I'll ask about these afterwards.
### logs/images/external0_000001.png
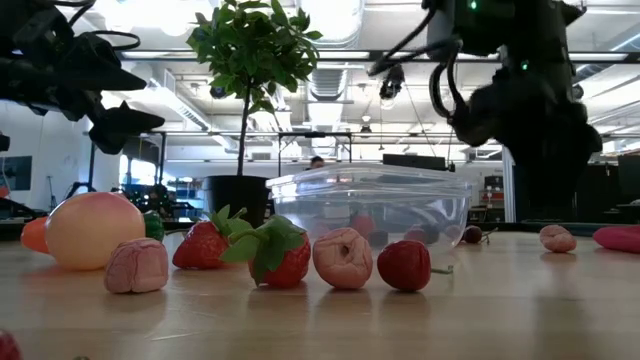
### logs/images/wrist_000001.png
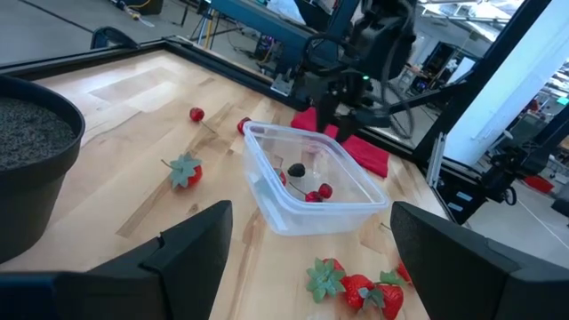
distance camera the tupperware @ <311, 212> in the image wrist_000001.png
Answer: 30 cm
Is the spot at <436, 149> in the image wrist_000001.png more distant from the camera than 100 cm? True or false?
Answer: false
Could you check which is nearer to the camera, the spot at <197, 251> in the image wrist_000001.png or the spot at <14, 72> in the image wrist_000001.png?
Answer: the spot at <197, 251> in the image wrist_000001.png
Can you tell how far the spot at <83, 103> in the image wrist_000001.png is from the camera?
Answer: 39 cm
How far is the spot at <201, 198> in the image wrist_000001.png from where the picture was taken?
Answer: 34 cm
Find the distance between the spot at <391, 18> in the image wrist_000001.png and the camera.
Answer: 37 cm
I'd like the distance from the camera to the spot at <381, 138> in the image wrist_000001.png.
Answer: 80 cm
